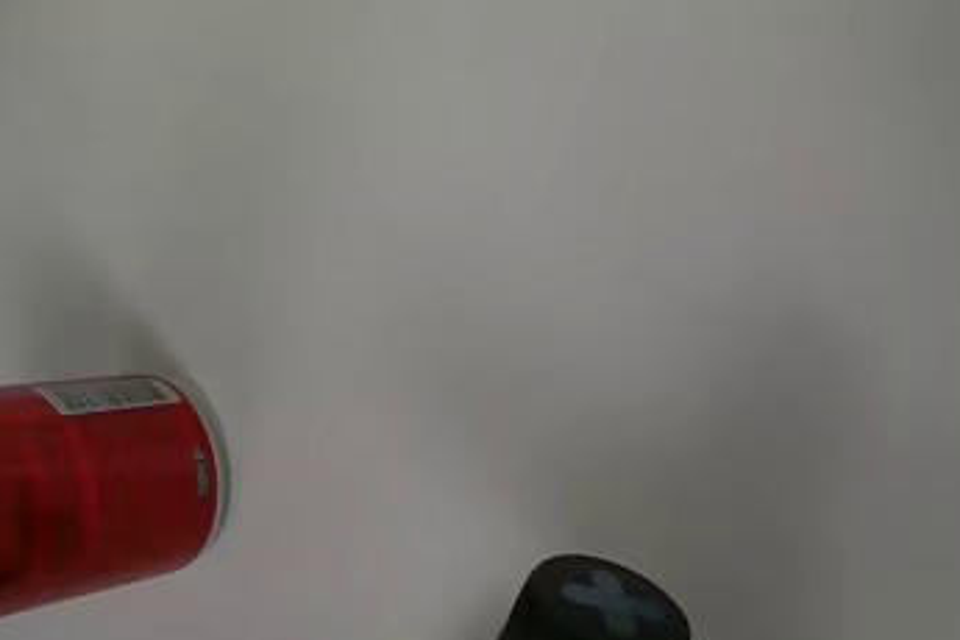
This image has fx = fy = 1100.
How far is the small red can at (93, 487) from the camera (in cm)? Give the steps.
True span ≈ 5.0 cm
Endpoints: (87, 382), (100, 591)
Apparent span = sqrt((100 - 87)^2 + (591 - 382)^2) = 209 px
Depth = focal length * true span / apparent span = 1100 * 5.0 / 209 = 26.3 cm
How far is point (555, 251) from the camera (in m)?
0.221
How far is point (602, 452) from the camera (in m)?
0.219
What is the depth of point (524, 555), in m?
0.231
